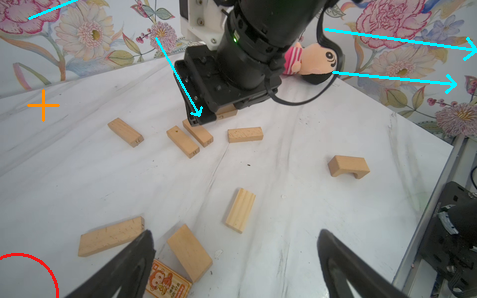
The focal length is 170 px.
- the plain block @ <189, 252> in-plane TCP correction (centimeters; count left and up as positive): (+5.8, -12.3)
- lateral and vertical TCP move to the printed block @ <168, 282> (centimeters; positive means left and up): (+8.2, -14.6)
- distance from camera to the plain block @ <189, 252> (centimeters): 21.3
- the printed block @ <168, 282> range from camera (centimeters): 20.5
